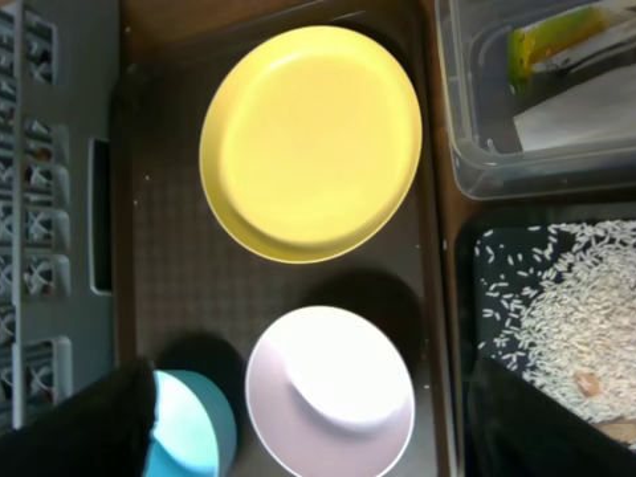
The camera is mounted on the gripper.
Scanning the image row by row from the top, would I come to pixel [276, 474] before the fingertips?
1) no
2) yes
1
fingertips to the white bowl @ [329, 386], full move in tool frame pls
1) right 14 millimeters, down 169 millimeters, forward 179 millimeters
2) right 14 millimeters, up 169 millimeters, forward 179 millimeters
1
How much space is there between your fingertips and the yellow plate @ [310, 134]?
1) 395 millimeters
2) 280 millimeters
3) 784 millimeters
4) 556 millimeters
2
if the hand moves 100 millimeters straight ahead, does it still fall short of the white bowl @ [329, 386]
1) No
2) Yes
2
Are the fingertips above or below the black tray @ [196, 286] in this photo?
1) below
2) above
1
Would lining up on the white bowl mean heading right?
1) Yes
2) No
1
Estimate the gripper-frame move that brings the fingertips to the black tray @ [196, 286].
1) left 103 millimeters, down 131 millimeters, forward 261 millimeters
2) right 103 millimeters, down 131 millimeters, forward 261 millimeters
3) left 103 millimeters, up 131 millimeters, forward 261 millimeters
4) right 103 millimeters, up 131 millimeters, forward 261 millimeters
1
